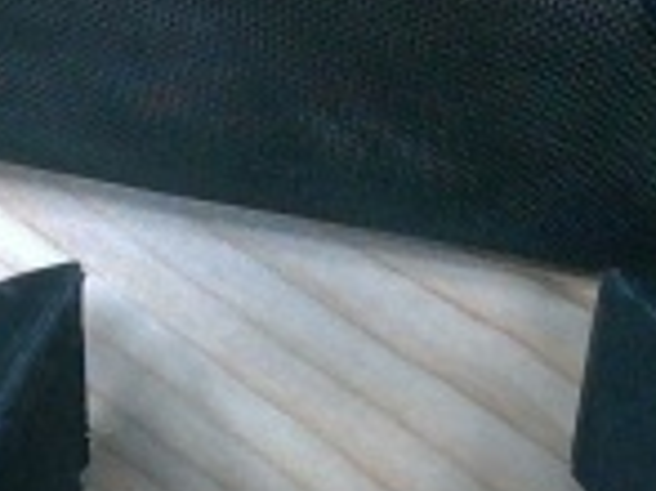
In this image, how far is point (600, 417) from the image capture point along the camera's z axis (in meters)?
0.092

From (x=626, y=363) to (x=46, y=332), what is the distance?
0.050m

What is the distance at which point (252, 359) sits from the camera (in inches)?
4.45

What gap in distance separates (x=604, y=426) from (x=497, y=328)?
0.027m

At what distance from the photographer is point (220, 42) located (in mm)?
96

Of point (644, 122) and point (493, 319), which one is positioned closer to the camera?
point (644, 122)

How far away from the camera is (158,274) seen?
118mm

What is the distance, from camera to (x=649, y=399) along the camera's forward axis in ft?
0.276

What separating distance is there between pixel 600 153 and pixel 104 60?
5.1 centimetres

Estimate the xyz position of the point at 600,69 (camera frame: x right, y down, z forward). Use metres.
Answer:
(0.024, -0.016, 0.091)

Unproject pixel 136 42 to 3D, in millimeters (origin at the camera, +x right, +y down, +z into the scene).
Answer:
(-20, -20, 98)

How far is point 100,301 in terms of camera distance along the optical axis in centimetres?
11.6

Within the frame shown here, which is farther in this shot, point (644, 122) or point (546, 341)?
point (546, 341)

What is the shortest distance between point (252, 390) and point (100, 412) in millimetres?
18

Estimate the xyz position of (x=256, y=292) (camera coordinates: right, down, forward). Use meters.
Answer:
(-0.009, 0.006, 0.118)

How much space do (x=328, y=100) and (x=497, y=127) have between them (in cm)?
1.7

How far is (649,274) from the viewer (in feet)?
0.325

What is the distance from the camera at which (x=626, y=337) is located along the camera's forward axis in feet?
0.289

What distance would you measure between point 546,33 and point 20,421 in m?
0.056

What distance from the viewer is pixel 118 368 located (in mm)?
111

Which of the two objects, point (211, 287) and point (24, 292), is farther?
point (211, 287)
